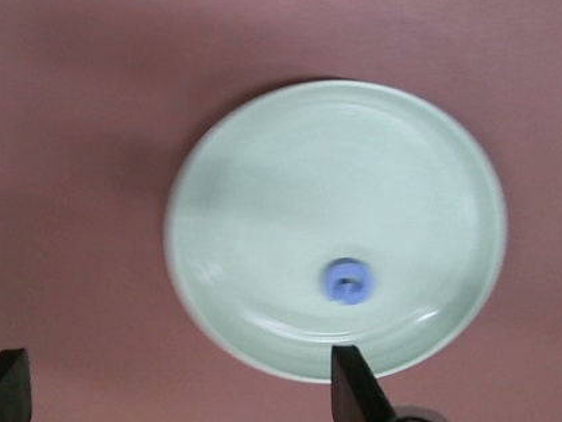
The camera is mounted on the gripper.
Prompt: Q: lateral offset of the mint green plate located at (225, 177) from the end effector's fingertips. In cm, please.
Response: About 1.9 cm to the right.

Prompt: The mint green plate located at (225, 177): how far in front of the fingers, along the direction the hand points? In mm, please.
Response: The mint green plate located at (225, 177): 168 mm.

